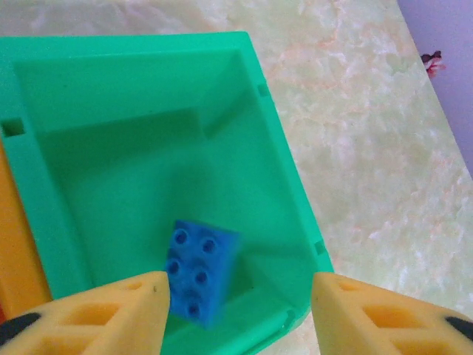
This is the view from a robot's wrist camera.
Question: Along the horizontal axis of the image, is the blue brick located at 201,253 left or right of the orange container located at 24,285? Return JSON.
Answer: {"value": "right"}

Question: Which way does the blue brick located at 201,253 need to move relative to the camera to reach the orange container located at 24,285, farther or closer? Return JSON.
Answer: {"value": "closer"}

